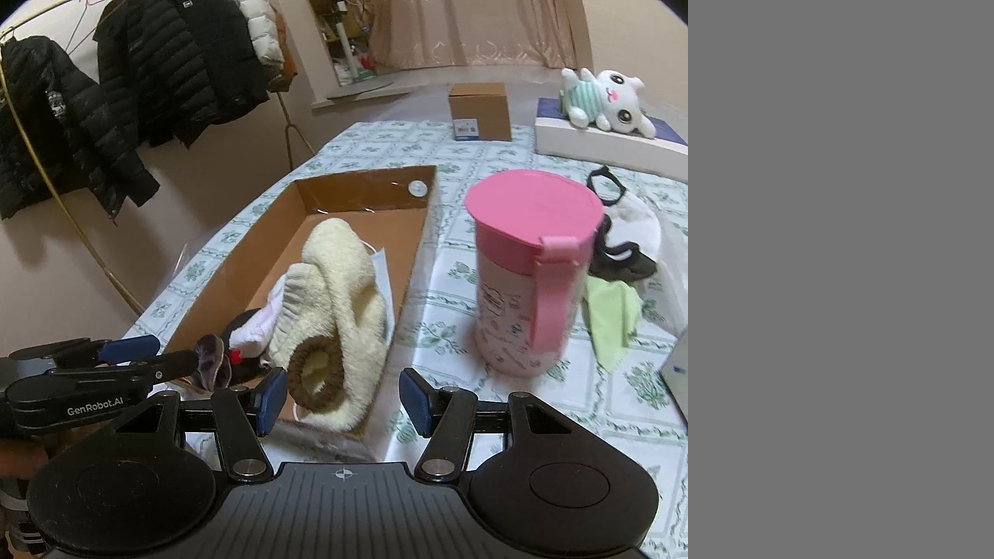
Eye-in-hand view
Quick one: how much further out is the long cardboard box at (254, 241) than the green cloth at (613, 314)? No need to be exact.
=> 18 centimetres
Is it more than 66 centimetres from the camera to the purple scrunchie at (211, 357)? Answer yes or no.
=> no
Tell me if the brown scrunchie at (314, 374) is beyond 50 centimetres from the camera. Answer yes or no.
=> no
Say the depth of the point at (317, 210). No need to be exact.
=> 49 centimetres
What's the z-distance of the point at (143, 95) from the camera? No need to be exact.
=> 83 centimetres
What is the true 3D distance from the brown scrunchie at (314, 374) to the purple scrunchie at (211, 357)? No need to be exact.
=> 11 centimetres
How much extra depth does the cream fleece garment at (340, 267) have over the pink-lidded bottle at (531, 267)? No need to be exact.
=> 8 centimetres
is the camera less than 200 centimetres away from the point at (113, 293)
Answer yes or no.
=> yes
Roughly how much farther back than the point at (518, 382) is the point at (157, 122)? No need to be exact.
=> 72 centimetres
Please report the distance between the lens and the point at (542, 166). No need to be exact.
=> 44 centimetres
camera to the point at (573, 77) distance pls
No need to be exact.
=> 35 centimetres
